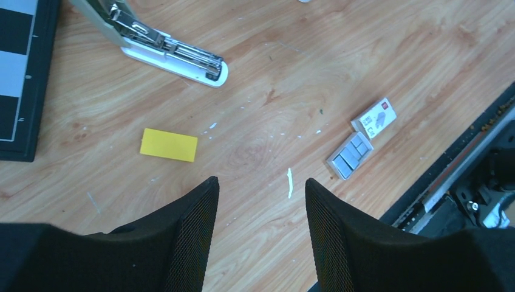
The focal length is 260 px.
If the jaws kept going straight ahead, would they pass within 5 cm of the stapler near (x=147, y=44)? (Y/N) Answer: N
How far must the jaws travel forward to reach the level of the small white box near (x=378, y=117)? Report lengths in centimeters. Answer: 16.1
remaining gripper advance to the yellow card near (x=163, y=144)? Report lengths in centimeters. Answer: 8.0
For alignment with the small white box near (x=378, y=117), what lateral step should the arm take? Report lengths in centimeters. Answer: right 14.2
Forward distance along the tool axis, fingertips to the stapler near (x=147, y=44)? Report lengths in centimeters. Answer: 14.0
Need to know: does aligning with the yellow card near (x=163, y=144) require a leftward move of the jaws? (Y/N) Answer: Y
